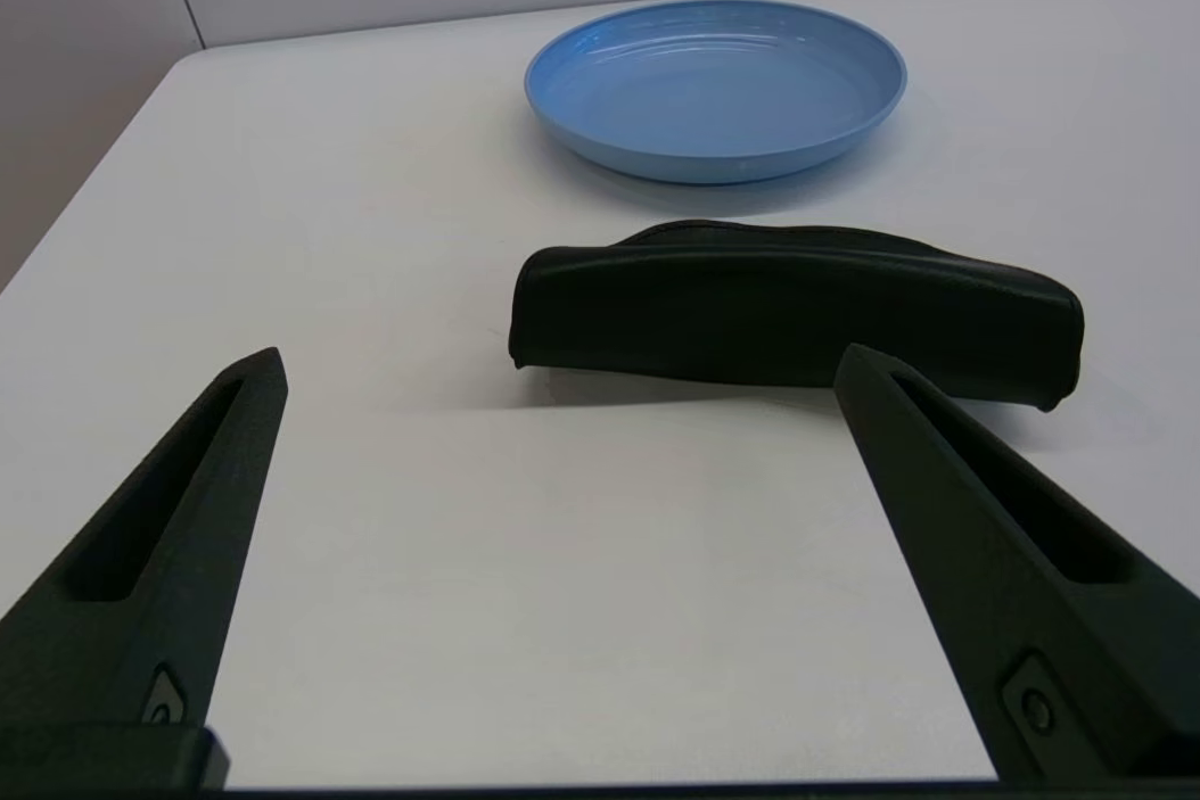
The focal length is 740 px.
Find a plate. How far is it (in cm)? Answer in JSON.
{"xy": [715, 89], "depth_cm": 42.8}
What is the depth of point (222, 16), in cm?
55.6
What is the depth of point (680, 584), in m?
0.22
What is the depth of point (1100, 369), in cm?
26.2
